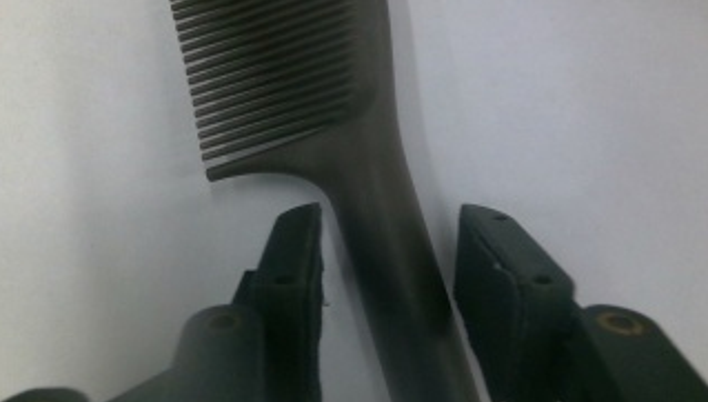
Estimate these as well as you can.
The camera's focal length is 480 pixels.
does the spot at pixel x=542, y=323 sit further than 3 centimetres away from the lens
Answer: Yes
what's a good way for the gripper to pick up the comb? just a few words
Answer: grip it gently by the handle
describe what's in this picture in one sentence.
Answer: a dark comb lies on a plain pale surface, with its handle between the two dark fingers of a gripper.
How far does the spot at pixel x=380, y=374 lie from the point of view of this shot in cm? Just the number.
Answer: 11.8
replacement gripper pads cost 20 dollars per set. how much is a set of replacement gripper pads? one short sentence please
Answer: a set costs 20 dollars.
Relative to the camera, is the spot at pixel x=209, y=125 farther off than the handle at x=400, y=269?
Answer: Yes
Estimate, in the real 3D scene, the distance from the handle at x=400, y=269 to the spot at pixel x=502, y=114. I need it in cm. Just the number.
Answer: 5.3
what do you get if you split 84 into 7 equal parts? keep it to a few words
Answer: 12 in each part
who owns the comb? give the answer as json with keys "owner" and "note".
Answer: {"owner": null, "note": "can't tell who owns it from a photo"}
